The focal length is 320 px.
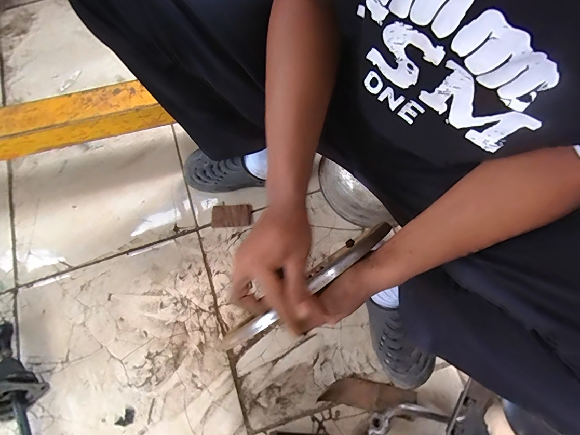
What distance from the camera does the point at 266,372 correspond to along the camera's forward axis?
61.5 cm

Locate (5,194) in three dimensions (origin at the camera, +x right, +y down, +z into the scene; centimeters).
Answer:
(-63.9, -5.2, 69.0)

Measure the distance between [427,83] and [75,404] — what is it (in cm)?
76.1

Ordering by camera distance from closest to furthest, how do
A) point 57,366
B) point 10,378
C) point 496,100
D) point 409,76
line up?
point 496,100
point 409,76
point 10,378
point 57,366

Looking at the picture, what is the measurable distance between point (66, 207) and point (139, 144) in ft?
0.693

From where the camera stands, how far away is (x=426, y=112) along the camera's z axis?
322 mm

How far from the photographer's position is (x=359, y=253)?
1.243 ft

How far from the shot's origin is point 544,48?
20.6 centimetres

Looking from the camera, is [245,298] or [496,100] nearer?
[496,100]

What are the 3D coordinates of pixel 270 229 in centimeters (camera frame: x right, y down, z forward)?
(-2.1, 1.3, 34.7)

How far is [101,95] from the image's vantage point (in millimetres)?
581

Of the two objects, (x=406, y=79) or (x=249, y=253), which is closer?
(x=406, y=79)

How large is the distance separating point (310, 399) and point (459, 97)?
55.4cm

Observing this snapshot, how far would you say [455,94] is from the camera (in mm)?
289

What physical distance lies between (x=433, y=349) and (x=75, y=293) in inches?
26.73

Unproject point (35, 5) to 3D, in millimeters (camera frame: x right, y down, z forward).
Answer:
(-673, -562, 798)

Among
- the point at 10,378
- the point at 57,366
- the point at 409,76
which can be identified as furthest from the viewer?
the point at 57,366

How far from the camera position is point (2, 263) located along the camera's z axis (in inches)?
25.71

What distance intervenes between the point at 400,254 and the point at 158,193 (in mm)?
548

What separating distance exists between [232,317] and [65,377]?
1.076 ft

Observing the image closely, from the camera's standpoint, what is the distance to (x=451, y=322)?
1.498 feet

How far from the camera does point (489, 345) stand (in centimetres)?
40.9

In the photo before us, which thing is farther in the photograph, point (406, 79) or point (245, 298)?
point (245, 298)
